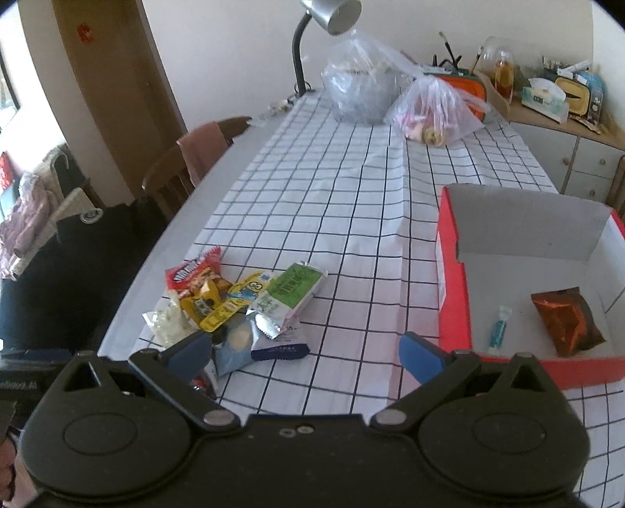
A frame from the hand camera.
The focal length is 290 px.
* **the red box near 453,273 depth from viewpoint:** 251 millimetres
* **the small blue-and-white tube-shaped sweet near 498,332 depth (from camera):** 268 millimetres
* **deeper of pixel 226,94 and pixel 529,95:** pixel 226,94
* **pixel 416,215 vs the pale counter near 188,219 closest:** pixel 416,215
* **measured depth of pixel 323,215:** 468 millimetres
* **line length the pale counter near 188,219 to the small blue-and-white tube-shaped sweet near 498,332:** 552 millimetres
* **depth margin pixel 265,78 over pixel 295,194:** 444 millimetres
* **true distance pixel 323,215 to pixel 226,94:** 933 millimetres
